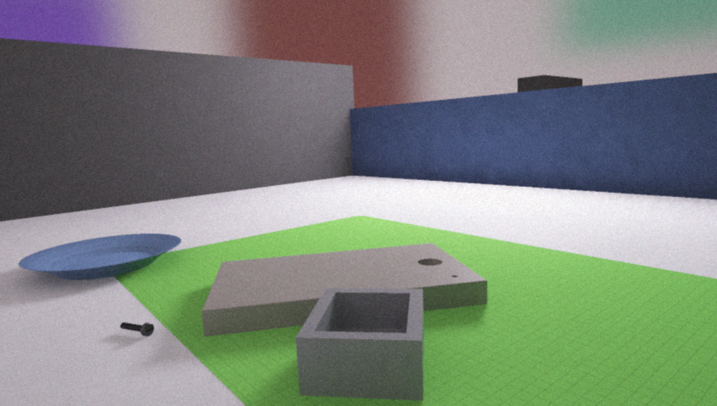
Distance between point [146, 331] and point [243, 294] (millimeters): 72 millimetres
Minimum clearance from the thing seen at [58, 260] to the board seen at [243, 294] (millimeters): 90 millimetres
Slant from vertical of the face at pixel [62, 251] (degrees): 64 degrees
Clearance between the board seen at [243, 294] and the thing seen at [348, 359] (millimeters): 19 millimetres
